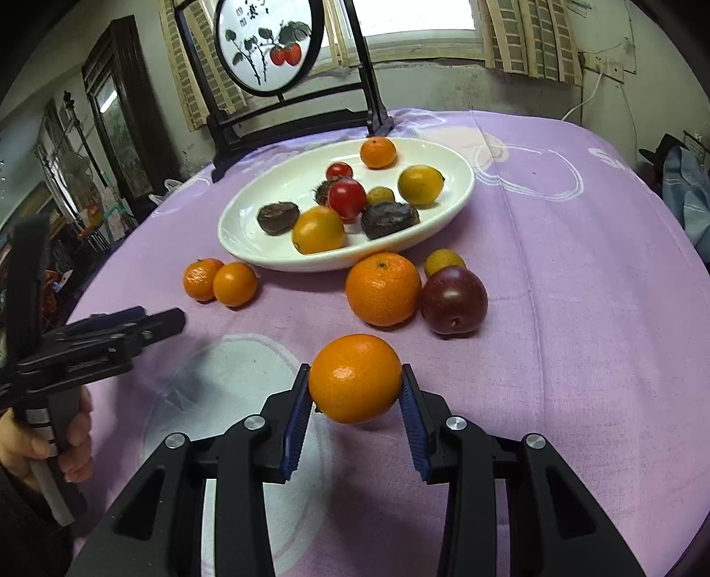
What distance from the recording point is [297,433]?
0.083 metres

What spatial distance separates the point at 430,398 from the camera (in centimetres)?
9.1

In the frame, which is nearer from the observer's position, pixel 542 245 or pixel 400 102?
pixel 542 245

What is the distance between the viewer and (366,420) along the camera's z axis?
10.1 cm

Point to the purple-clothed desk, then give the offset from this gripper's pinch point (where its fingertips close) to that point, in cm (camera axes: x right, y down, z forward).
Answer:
(577, 311), offset (14.3, -3.1, 0.6)

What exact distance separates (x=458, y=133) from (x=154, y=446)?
50.8cm

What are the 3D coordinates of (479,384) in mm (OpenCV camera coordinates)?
(66, 44, 131)

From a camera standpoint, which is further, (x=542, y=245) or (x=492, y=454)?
(x=542, y=245)

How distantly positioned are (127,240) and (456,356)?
604 millimetres

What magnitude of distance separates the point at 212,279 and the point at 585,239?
1.057 ft

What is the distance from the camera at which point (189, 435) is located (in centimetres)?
14.2

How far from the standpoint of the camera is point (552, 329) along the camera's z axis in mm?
135

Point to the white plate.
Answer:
(457,195)

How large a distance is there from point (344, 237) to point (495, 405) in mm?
153

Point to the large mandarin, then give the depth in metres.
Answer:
(383,289), 0.149 metres

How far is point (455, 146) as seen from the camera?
0.309m

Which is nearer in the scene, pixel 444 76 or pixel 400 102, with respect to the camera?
pixel 444 76

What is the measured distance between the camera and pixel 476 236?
0.201 metres

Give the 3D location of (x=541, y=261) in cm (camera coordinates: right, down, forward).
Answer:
(13.7, -3.0, 16.8)

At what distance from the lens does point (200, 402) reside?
0.158 metres
